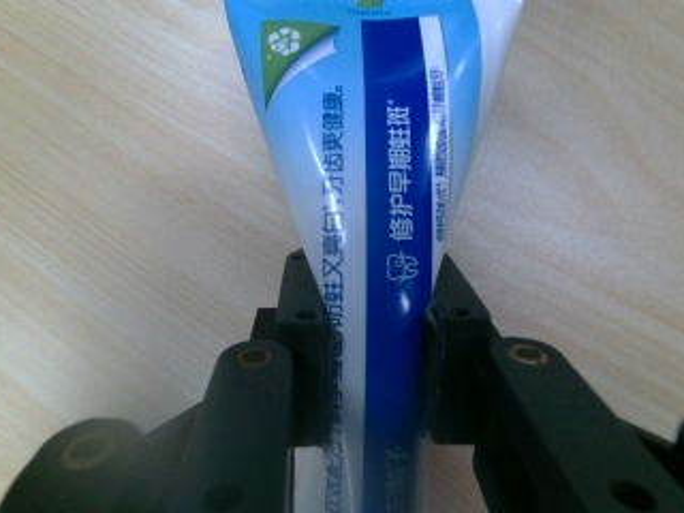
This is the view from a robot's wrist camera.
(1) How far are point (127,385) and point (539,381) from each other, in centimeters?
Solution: 11.4 cm
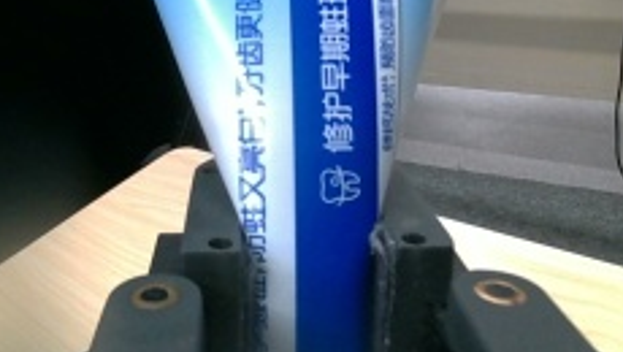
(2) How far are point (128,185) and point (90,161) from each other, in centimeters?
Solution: 96.5 cm
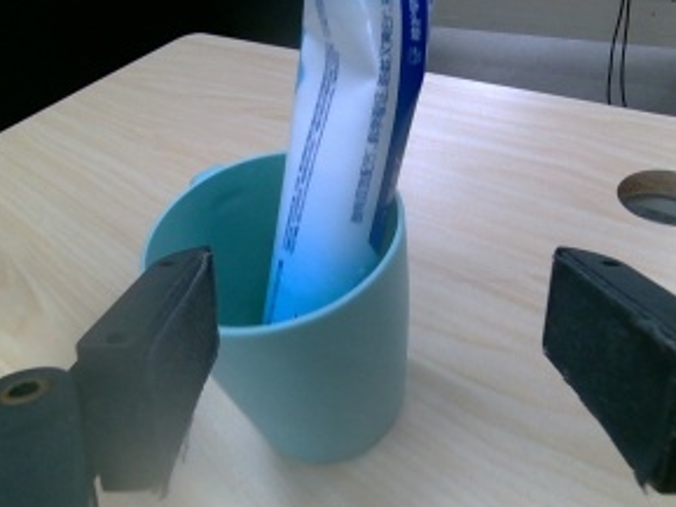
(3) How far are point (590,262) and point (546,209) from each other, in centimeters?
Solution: 21.9 cm
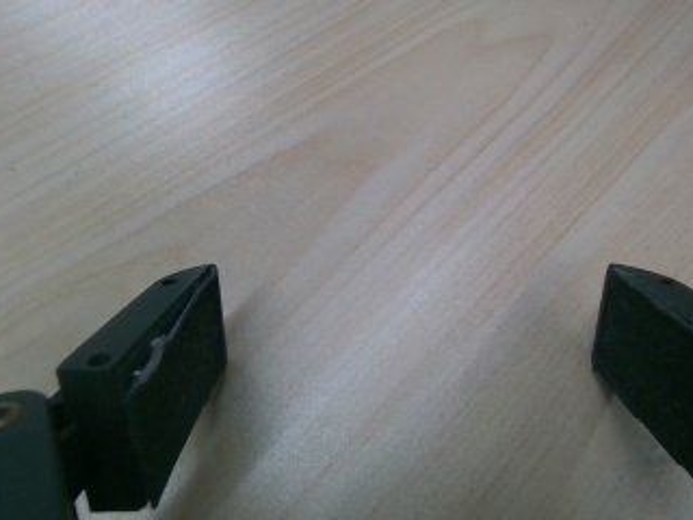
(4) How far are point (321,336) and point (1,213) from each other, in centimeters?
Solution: 9.5 cm
